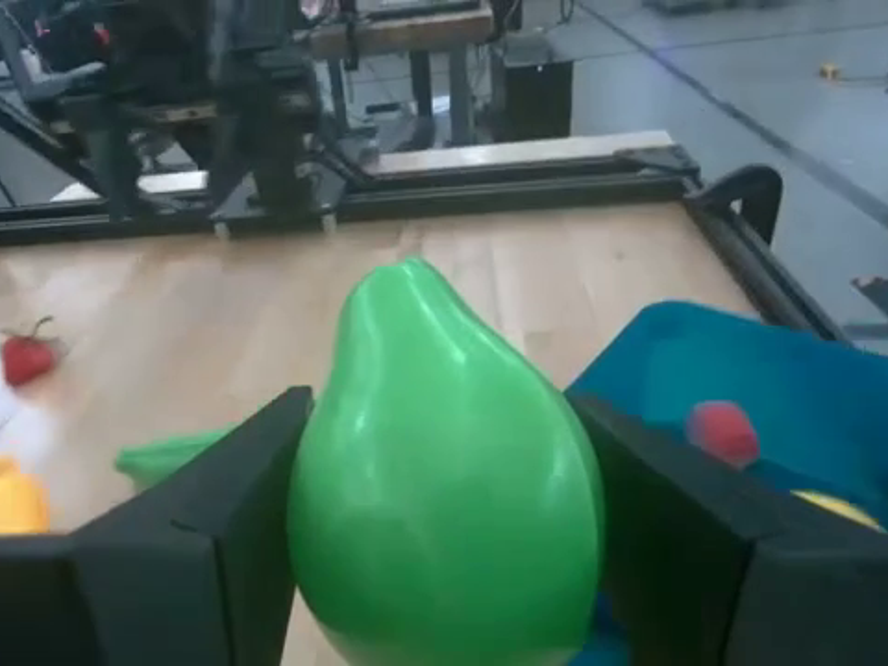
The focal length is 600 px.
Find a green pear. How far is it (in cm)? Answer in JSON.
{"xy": [446, 515], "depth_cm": 7.0}
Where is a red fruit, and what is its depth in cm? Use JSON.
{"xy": [722, 433], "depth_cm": 26.6}
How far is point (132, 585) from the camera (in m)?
0.040
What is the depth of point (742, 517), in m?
0.063
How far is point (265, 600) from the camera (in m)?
0.075
